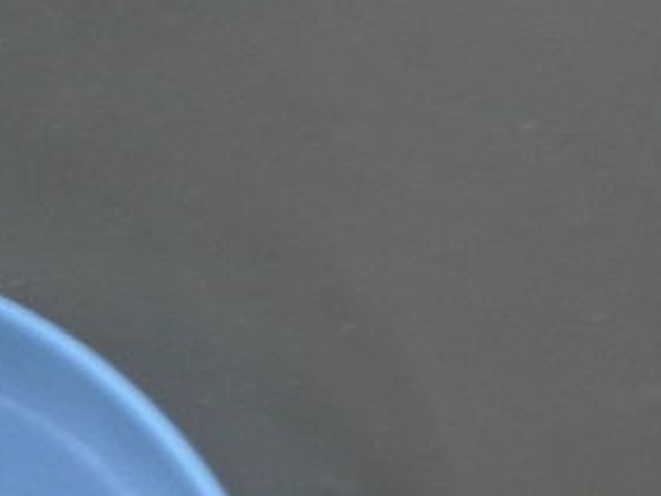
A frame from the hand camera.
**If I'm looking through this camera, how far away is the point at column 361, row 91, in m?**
0.213 m.

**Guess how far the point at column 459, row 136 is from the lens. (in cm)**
20.8 cm.

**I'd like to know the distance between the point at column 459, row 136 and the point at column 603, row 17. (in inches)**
1.4 in.

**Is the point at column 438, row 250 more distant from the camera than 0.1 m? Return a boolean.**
True

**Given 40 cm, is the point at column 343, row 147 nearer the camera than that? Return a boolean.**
True

